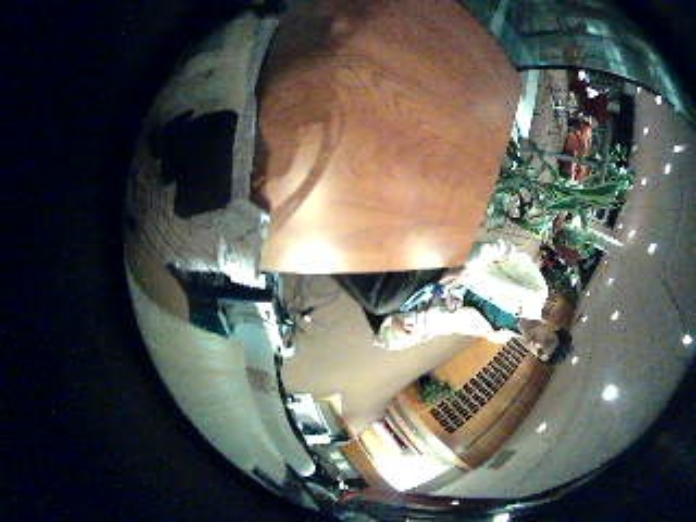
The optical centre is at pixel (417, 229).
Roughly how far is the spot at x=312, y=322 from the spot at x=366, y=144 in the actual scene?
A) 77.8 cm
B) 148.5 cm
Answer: B
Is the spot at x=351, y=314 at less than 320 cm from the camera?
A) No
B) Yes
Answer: B
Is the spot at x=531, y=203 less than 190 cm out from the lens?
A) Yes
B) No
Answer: A
